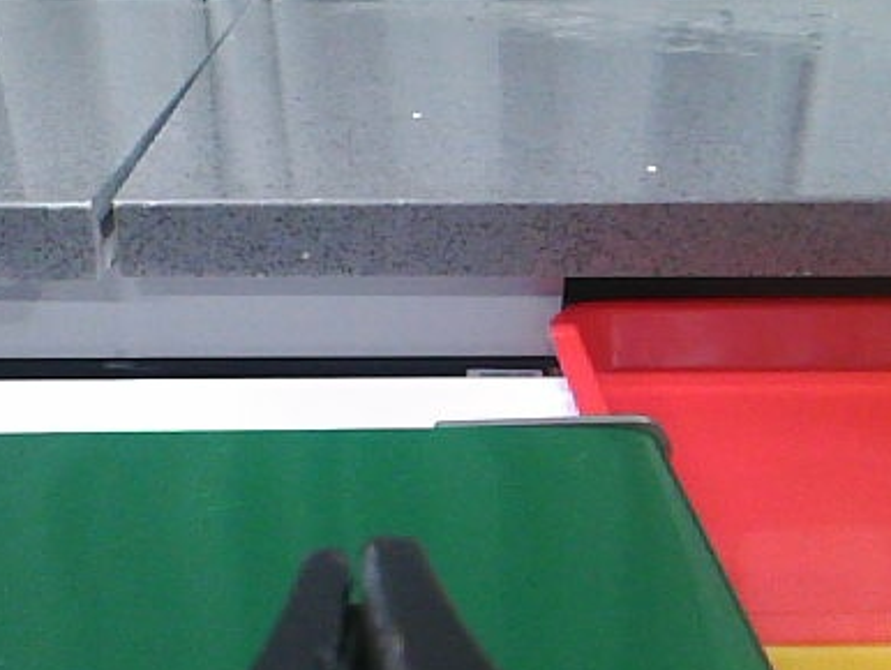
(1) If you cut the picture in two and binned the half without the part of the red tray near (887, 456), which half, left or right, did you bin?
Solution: Left
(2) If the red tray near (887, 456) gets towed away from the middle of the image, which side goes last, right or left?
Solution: Left
